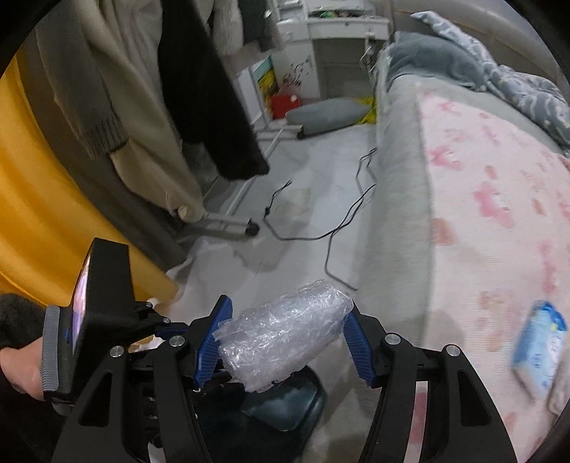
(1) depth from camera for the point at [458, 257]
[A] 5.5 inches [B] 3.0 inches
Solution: [A] 5.5 inches
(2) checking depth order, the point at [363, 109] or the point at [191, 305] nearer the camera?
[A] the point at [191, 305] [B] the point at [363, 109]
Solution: [A] the point at [191, 305]
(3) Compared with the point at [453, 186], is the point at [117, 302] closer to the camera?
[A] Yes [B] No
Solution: [A] Yes
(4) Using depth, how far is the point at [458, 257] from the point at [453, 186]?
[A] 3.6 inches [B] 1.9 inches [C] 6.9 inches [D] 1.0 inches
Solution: [A] 3.6 inches
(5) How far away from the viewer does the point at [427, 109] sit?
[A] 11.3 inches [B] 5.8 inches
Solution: [A] 11.3 inches
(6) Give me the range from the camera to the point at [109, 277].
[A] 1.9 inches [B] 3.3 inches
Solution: [B] 3.3 inches
